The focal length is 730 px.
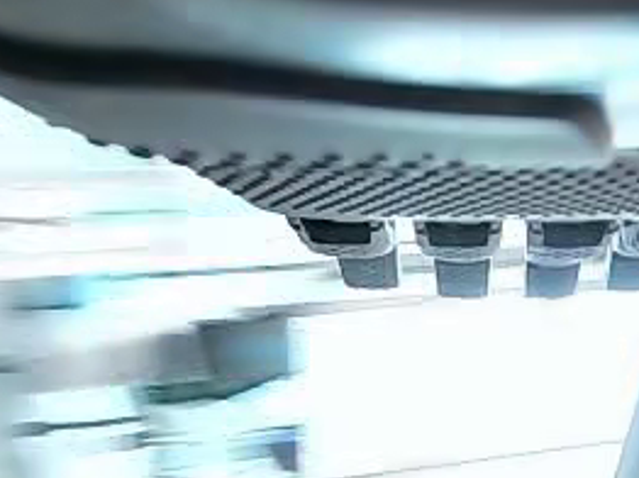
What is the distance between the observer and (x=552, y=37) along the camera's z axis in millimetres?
47

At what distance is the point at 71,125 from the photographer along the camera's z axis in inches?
2.64

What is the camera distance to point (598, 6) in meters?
0.045

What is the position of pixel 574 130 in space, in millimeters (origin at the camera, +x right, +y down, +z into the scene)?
(18, -8, 52)

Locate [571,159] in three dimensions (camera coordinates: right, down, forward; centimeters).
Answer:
(2.0, -0.7, 5.9)

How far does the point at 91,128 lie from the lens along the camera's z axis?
2.62 inches

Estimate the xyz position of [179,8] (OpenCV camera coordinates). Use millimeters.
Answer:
(-8, -13, 52)

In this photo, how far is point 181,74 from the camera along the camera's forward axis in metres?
0.057

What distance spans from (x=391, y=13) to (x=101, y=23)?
1.9 cm

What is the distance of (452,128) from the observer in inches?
2.20

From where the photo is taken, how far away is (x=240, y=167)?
0.241 feet

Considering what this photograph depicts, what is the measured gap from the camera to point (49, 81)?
0.197 feet

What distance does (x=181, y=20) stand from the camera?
53 millimetres
